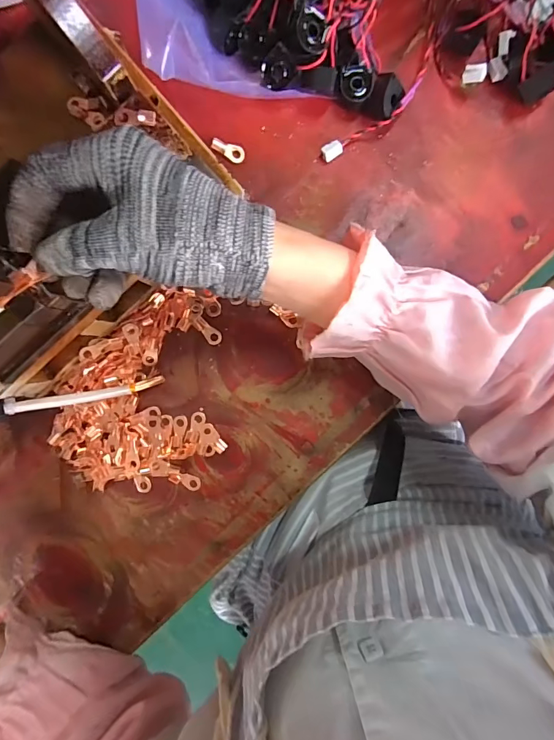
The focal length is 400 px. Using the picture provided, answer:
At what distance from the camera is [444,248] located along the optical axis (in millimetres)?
316

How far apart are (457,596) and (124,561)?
0.258 metres

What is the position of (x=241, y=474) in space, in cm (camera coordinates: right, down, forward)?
(-2.9, 8.5, 32.5)

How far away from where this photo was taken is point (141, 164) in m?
0.178

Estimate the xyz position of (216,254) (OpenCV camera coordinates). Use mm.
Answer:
(-28, -53, 185)

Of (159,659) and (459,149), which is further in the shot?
(159,659)

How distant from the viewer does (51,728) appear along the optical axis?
267 mm

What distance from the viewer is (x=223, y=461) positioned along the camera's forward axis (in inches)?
12.84

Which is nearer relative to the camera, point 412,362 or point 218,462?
point 412,362

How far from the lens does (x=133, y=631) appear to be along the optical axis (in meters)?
0.335

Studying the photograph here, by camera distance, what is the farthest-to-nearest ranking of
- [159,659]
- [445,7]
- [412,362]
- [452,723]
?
[159,659] → [445,7] → [412,362] → [452,723]

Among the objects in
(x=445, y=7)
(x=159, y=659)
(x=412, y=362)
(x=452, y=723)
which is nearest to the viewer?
(x=452, y=723)

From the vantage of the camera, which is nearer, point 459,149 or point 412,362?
point 412,362

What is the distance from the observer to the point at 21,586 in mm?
334

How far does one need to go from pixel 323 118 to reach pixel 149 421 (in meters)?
0.276

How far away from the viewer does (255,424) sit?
32.4 centimetres

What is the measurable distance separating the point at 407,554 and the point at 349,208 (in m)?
0.250

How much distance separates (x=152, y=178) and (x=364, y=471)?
314 mm

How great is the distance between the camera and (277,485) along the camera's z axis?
326 mm

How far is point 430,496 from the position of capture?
0.361 meters

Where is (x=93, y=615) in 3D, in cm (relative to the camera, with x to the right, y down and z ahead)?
(-15.3, 20.5, 33.3)

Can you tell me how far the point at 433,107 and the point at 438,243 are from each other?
104 millimetres

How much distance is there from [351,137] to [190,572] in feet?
1.215
